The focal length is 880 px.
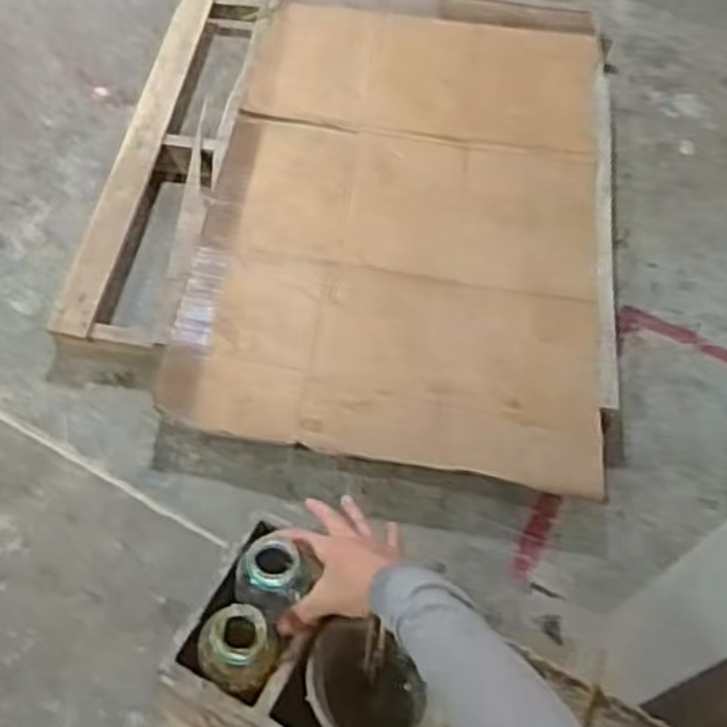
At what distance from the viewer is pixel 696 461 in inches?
61.79

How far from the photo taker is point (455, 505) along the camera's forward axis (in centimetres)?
151.0

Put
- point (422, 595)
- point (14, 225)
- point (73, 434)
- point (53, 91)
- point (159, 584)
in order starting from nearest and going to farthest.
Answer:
point (422, 595), point (159, 584), point (73, 434), point (14, 225), point (53, 91)

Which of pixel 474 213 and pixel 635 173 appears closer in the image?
pixel 474 213

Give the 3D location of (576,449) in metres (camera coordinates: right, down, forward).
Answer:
(0.340, 0.140, 1.545)

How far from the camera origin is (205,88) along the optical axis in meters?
2.015

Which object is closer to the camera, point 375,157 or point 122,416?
point 122,416

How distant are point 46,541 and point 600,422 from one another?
94.4 centimetres

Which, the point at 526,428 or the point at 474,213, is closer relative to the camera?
the point at 526,428

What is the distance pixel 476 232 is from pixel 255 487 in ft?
2.130

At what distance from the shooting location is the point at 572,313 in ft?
5.392

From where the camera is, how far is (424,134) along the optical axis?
1826mm

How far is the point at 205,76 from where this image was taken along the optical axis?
2.062 m

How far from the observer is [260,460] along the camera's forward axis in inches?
59.66

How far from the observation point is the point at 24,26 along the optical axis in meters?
2.024

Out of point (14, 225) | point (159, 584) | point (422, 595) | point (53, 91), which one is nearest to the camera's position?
point (422, 595)

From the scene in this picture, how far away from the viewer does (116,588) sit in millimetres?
1363

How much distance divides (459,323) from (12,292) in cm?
88.6

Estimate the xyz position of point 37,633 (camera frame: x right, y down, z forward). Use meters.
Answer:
(-0.516, 0.424, 1.336)

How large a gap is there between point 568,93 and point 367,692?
1.519m

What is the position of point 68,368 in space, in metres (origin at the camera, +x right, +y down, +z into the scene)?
(-0.552, 0.009, 1.577)

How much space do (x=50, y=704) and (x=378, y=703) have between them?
2.428 ft

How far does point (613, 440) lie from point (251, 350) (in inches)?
24.49
